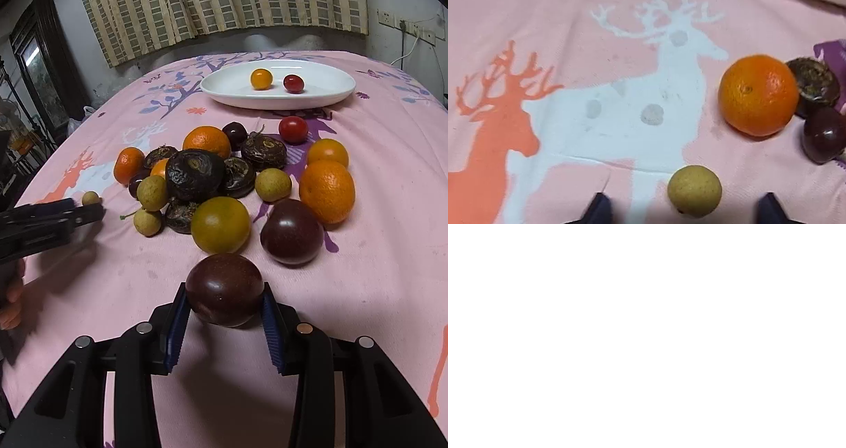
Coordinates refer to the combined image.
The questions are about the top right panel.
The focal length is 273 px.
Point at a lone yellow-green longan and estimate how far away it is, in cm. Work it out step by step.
Pixel: (694, 191)
Opposite edges: (670, 203), (718, 179)
Size in pixels = √((718 − 670)² + (203 − 179)²) = 54 px
Physical size ≈ 2.3 cm
Depth = focal length × physical size ÷ size in pixels = 273 × 2.3 ÷ 54 = 11.6 cm
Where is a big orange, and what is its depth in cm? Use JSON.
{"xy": [757, 94], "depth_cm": 13.0}
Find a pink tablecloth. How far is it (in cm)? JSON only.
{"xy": [599, 87], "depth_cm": 16.3}
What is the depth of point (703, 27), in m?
0.196
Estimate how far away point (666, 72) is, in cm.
17.1
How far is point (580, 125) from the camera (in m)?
0.148
